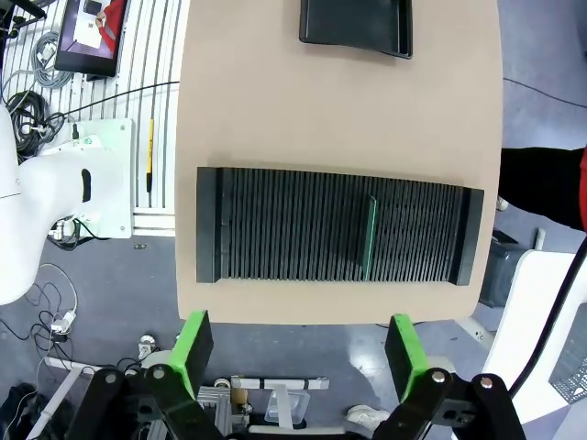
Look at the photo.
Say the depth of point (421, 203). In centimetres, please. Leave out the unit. 52.9
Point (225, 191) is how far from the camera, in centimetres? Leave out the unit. 48.8
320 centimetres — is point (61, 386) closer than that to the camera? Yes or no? yes
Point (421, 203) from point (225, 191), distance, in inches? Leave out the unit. 12.7
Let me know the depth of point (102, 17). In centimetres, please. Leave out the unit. 49.0
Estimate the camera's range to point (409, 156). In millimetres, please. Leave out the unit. 532
